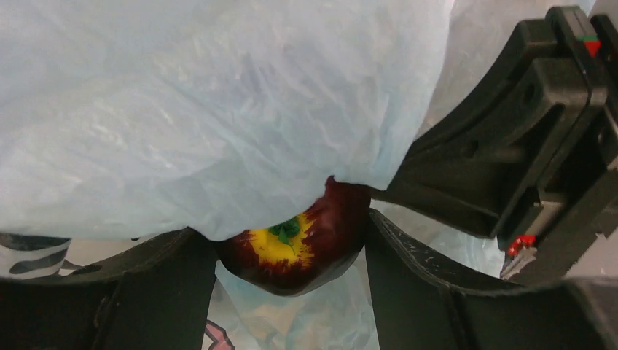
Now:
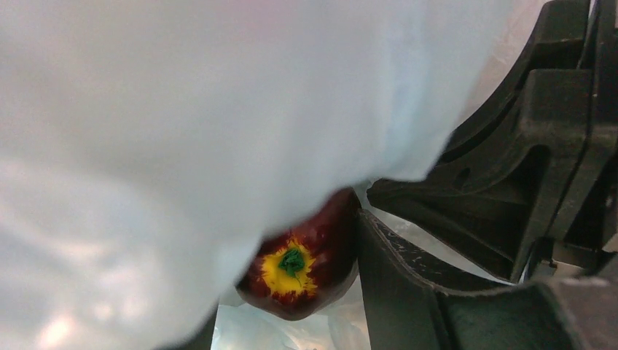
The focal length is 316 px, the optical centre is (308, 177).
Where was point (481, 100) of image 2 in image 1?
[440, 100]
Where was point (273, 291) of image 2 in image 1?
moved
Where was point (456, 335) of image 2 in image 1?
on the gripper
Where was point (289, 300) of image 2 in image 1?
moved
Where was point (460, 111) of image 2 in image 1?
[428, 106]
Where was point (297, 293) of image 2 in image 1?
moved
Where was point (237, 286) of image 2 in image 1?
on the gripper
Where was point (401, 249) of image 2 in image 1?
on the gripper
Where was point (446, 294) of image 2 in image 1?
on the gripper
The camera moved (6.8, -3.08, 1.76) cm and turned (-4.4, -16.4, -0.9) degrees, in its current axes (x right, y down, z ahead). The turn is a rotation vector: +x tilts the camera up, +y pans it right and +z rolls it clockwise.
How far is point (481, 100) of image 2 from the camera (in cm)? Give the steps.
Match in image 1: (440, 100)
Lens distortion: small
With the camera's turn undone = (440, 100) rotated by (4.4, 16.4, 0.9) degrees = (572, 59)
Disparity in x = 572 - 481 = 91 px
Pixels from centre = 572 - 308 = 264 px
Depth = (focal length × move right - pixels from centre × move ahead) / disparity = (316 × 6.8 - 264 × 1.76) / 91 = (2148.8 - 464.64) / 91 = 1684.16 / 91 = 18.5 cm
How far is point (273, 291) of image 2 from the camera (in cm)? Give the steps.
Match in image 1: it moved, so can't triangulate
Depth by eye ≈ 12.2 cm
